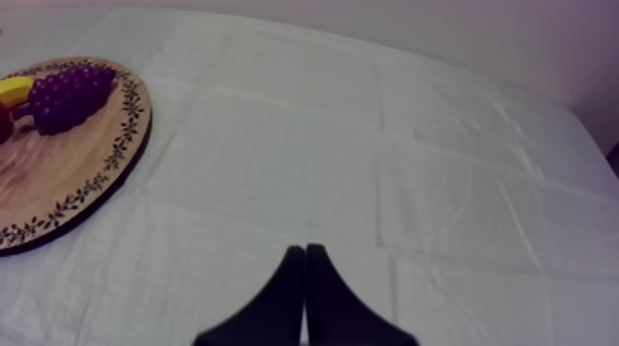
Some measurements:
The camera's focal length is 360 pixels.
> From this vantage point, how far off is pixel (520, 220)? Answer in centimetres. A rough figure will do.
40 centimetres
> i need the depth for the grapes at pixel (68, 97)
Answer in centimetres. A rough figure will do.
30 centimetres
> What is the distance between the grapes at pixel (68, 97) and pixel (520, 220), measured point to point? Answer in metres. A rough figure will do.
0.54 metres
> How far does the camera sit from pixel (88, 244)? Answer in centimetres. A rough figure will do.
24 centimetres
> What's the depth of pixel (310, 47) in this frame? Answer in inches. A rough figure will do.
21 inches
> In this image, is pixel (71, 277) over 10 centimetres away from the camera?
Yes
